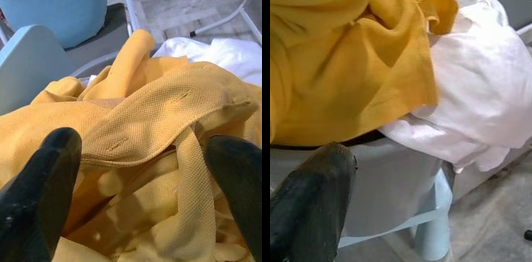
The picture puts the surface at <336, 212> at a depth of 0.086 meters.
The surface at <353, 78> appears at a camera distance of 0.223 meters.
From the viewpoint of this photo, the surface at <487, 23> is 0.291 meters away.
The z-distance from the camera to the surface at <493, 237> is 0.783 meters.
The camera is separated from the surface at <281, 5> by 0.191 meters.
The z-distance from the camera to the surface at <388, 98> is 0.219 meters.
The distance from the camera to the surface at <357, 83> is 0.223 meters.
